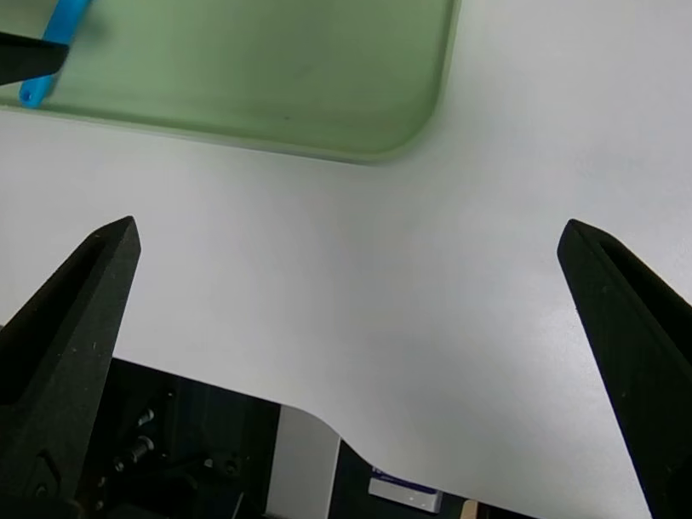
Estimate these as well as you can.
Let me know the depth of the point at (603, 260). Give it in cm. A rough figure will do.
~12 centimetres
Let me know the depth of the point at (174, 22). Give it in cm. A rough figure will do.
~29 centimetres
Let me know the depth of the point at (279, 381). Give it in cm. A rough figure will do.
~31 centimetres
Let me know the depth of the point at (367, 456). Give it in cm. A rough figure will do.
~31 centimetres
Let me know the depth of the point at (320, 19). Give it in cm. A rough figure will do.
~28 centimetres
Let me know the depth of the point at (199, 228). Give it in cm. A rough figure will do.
~31 centimetres
